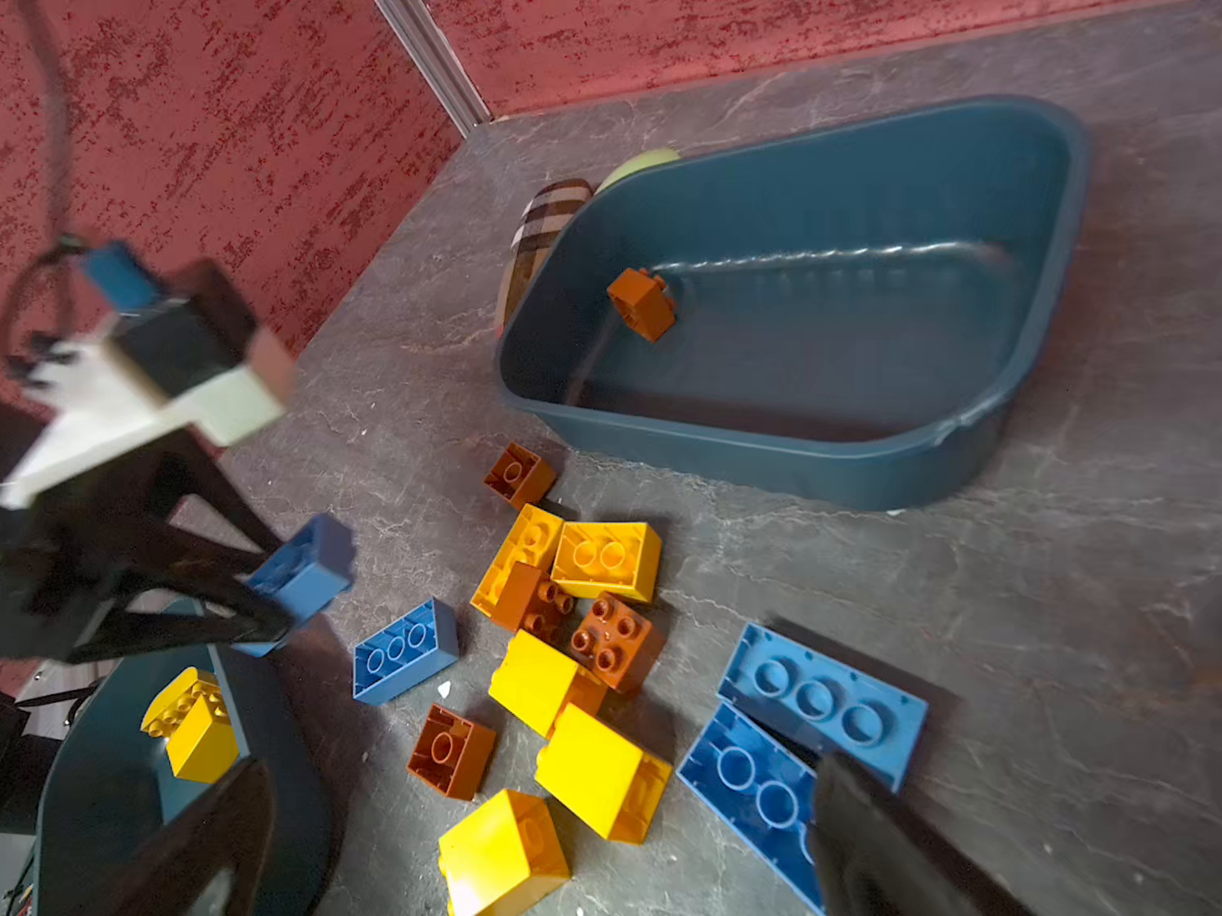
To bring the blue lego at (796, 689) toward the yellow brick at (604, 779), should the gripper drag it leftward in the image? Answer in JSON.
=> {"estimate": "yes"}
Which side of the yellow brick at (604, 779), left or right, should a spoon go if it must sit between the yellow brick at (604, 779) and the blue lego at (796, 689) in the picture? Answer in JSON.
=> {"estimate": "right"}
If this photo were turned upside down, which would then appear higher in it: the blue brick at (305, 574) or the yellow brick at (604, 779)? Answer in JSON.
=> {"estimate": "the yellow brick"}
